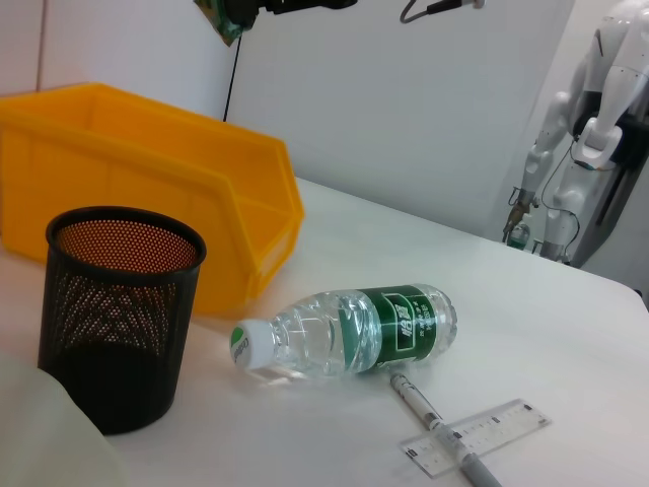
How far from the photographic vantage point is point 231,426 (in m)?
0.376

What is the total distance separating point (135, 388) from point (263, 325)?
92mm

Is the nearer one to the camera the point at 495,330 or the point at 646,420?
the point at 646,420

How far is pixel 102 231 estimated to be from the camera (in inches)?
14.31

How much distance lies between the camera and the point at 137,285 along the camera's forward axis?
306 millimetres

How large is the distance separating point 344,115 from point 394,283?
0.313m

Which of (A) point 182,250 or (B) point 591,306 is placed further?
(B) point 591,306

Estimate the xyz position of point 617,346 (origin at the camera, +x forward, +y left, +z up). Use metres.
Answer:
(0.617, -0.296, -0.099)

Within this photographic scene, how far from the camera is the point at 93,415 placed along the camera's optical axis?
0.334 m

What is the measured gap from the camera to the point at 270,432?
1.242ft

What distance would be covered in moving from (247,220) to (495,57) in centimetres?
40.9

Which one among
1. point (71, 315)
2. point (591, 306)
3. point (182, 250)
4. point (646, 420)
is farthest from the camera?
point (591, 306)

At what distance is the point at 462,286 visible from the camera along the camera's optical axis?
65.5 cm

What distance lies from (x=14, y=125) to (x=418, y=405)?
34.4cm

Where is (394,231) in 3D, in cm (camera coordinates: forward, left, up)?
(75.6, -9.5, 1.8)

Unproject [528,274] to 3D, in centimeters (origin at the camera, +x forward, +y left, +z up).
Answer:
(73.7, -25.0, -3.3)

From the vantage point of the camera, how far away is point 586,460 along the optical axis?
17.10 inches

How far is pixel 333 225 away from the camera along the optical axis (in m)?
0.722

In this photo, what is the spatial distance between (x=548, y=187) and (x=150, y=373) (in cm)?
200.2

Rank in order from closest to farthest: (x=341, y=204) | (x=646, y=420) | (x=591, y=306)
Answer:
(x=646, y=420) < (x=591, y=306) < (x=341, y=204)

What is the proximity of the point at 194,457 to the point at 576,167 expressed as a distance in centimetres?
165.2

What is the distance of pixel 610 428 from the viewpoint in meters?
0.479

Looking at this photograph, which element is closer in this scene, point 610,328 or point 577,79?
point 610,328
